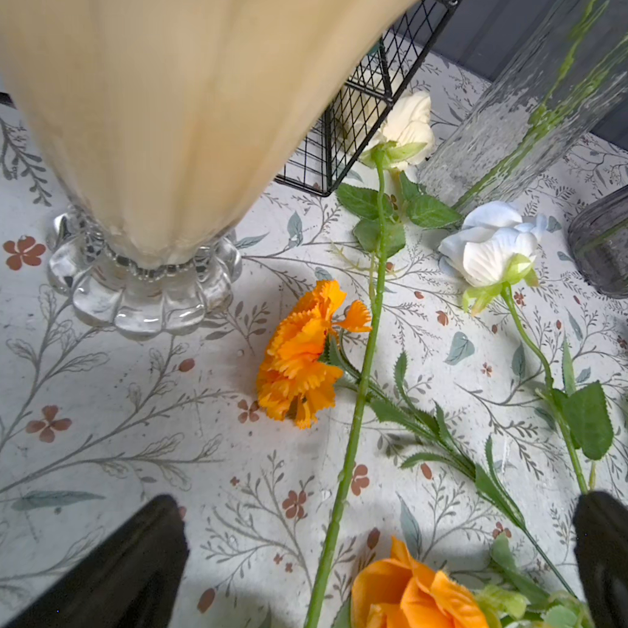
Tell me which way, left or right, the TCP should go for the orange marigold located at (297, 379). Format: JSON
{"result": "left"}
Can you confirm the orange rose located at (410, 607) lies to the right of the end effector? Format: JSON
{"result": true}
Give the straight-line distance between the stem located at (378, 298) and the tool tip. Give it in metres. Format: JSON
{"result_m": 0.180}
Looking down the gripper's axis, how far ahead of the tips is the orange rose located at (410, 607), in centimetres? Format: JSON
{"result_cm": 3.4}
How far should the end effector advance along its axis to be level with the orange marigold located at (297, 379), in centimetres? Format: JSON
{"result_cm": 9.7}
